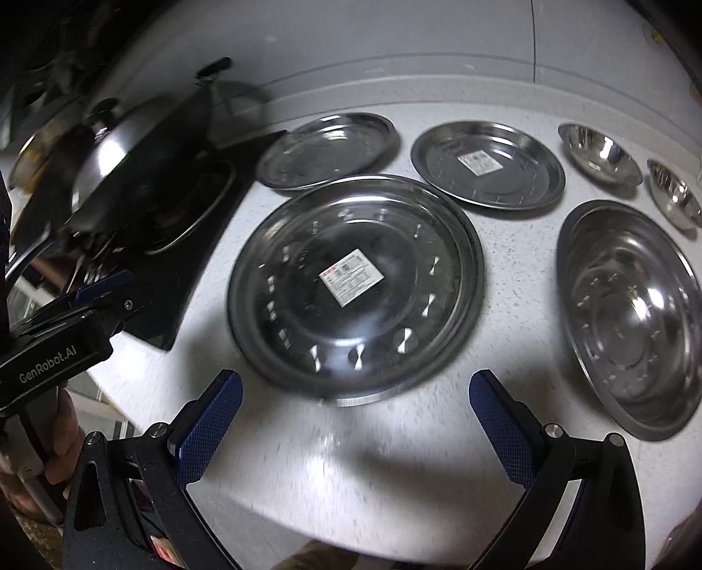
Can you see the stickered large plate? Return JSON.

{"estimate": true}

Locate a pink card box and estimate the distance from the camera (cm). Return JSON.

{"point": null, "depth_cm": null}

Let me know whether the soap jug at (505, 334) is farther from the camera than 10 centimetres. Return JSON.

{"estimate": null}

